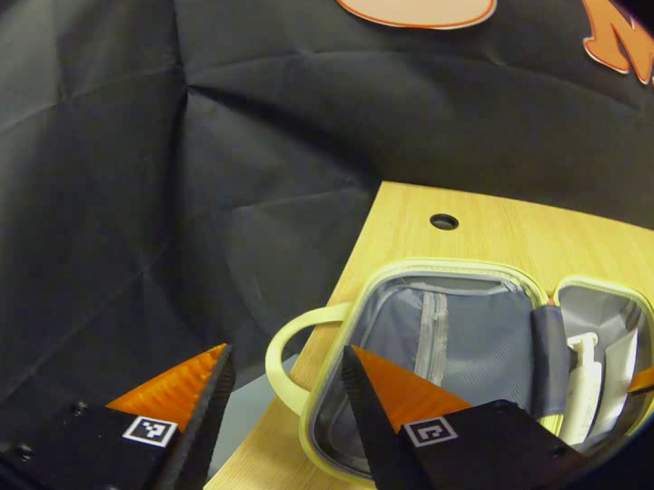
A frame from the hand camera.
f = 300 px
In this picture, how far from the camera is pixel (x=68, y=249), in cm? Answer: About 35.7 cm.
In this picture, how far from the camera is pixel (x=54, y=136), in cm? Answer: About 28.1 cm.
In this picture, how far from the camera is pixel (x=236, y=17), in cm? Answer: About 38.4 cm.
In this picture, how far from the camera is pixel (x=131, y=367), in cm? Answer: About 51.5 cm.
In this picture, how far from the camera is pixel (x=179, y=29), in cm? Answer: About 39.4 cm.
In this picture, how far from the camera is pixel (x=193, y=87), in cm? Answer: About 48.9 cm.
